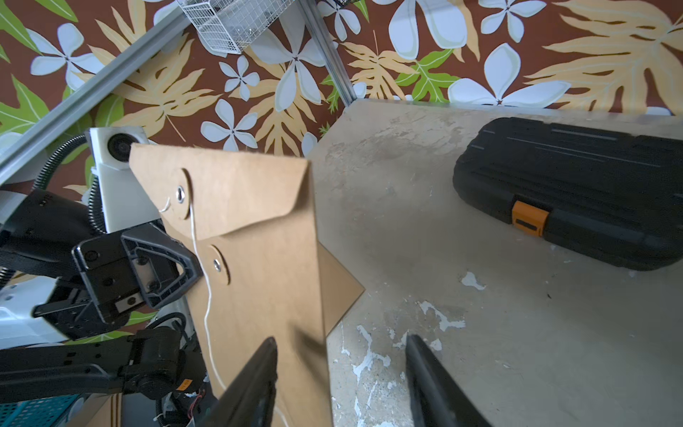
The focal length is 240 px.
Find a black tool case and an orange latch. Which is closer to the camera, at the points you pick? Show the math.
Black tool case: at (603, 180), depth ≈ 28.2 cm
Orange latch: at (530, 217), depth ≈ 31.4 cm
Comparison: 28.2 < 31.4
Closer: black tool case
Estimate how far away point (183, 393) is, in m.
0.463
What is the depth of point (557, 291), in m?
0.300
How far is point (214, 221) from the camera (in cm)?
11.0
